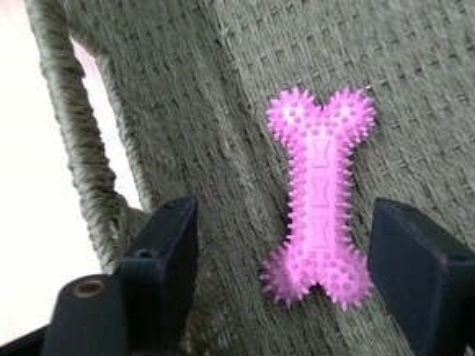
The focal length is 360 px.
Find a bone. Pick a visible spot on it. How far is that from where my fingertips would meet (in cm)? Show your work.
Where the fingertips would meet: at (277, 216), depth ≈ 11.2 cm
Bone: at (320, 200), depth ≈ 18.2 cm
Ahead = object depth - fingertip depth = 18.2 - 11.2 = 7.0 cm
Right of the fingertips ≈ 2.8 cm
Down from the fingertips ≈ -0.4 cm
Straight-line distance = sqrt(ahead^2 + right^2 + down^2) = sqrt(7.0^2 + 2.8^2 + (-0.4)^2) = 7.5 cm
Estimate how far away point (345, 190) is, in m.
0.187
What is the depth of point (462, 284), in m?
0.069
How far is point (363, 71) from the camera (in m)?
0.216
